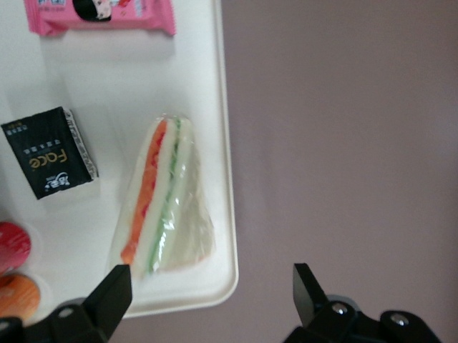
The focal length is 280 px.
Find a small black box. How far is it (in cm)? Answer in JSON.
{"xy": [48, 151], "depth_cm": 24.3}
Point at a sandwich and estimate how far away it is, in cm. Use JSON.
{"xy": [163, 200], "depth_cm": 21.8}
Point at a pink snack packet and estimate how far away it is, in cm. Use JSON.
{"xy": [100, 13], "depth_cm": 22.7}
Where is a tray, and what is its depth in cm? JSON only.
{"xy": [222, 128], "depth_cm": 29.0}
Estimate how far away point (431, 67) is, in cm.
31.4
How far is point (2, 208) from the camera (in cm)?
26.9
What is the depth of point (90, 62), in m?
0.263
